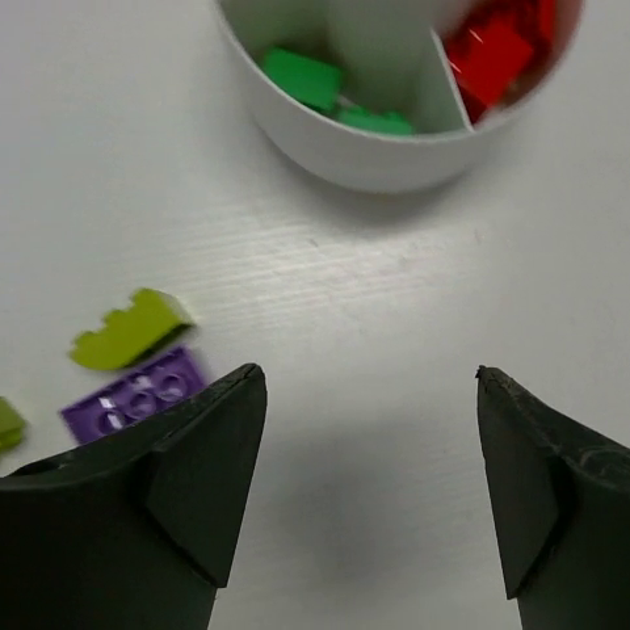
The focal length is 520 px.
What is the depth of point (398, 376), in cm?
27.7
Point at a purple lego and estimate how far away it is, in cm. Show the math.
Pixel: (168, 379)
Opposite edges: (70, 428), (196, 365)
Span in the image = √((196 - 70)² + (428 - 365)²) = 141 px
Physical span ≈ 6.2 cm
Distance from the camera = focal length · physical span / span in the image = 520 · 6.2 / 141 = 22.9 cm
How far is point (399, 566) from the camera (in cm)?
27.2
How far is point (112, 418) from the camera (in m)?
0.237
